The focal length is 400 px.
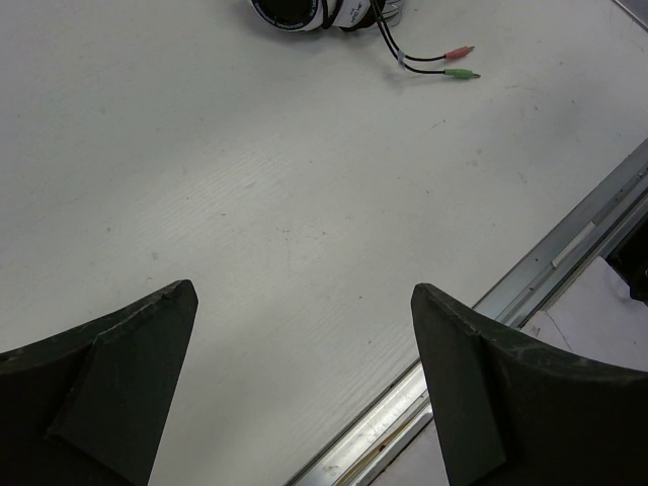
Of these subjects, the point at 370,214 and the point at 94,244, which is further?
the point at 370,214

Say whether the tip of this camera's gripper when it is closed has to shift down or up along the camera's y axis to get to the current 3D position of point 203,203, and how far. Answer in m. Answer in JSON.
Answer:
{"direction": "up", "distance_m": 0.055}

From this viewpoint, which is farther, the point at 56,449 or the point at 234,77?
the point at 234,77

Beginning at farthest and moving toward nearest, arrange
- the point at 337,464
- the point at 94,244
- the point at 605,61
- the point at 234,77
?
1. the point at 605,61
2. the point at 234,77
3. the point at 94,244
4. the point at 337,464

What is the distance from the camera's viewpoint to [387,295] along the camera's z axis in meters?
0.344

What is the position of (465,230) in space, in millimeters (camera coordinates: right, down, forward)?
(141, -16, 376)

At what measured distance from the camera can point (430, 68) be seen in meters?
0.435

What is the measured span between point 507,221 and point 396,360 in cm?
18.0

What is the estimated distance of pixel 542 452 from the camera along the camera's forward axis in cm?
6.6

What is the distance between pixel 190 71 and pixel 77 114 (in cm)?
11.2

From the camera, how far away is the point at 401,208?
1.227 ft

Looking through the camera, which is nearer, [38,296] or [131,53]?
[38,296]

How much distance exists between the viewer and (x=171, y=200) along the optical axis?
0.343 m

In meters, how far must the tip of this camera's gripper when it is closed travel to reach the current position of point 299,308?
0.184

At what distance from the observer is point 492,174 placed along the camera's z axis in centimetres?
40.2

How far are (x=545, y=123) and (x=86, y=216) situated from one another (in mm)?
469

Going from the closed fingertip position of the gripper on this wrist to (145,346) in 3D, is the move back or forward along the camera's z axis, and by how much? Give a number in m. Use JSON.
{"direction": "back", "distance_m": 0.040}

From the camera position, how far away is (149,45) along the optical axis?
390 mm

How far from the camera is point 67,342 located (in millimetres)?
88

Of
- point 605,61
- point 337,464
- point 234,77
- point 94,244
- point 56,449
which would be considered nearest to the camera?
point 56,449

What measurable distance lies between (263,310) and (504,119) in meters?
0.327

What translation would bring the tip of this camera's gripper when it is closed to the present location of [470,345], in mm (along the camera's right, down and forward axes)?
(41, 6, -57)

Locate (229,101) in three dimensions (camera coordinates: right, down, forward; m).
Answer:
(-0.084, -0.140, 0.383)

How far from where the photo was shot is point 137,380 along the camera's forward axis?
10.5 cm

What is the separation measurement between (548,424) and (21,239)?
37.3 centimetres

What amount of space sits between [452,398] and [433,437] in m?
0.241

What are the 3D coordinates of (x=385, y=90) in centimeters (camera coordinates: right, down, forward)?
(7.2, -16.4, 41.6)
